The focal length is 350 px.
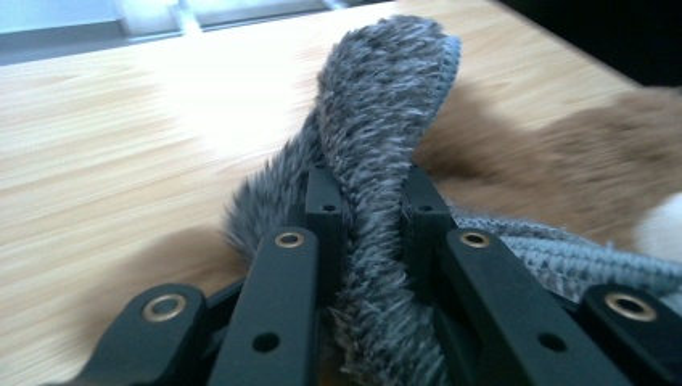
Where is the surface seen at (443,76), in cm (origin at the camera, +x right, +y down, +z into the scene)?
(2.9, -3.4, 10.0)

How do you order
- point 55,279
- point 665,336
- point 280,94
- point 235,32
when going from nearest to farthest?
point 665,336 < point 55,279 < point 280,94 < point 235,32

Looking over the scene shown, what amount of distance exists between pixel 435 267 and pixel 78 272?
0.225m

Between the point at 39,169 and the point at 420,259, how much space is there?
0.298 metres

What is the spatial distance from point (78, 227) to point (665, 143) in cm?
34.4

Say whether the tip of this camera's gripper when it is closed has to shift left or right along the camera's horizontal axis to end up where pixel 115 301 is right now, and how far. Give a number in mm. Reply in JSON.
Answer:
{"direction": "left", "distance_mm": 137}

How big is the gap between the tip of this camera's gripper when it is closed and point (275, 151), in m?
0.193

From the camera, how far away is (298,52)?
387 mm

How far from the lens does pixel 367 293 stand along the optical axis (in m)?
0.083

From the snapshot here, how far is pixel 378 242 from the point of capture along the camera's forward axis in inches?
3.48

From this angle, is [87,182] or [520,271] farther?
[87,182]

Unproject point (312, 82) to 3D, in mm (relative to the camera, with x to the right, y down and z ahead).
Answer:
(-29, -112, 355)

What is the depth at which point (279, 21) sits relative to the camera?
0.426 meters

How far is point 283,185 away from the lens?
4.47 inches

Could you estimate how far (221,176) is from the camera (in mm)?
268

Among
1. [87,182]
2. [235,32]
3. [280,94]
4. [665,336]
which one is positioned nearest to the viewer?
[665,336]

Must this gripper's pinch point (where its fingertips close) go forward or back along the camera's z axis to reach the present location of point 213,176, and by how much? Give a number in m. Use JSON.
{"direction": "forward", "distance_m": 0.160}

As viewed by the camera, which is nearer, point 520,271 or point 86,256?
point 520,271

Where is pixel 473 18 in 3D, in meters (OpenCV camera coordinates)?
(0.187, -0.247, 0.490)

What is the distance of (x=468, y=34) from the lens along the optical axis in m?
0.458

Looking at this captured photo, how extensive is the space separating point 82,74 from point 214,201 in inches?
8.12

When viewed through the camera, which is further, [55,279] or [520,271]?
[55,279]

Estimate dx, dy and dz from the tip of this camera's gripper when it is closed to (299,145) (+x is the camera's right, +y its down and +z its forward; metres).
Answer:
(-0.018, -0.011, 0.006)

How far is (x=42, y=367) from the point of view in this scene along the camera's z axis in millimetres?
178

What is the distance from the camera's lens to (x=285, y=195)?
4.45 inches

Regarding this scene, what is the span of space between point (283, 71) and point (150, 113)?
5.30 inches

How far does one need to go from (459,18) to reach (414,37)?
45.6 cm
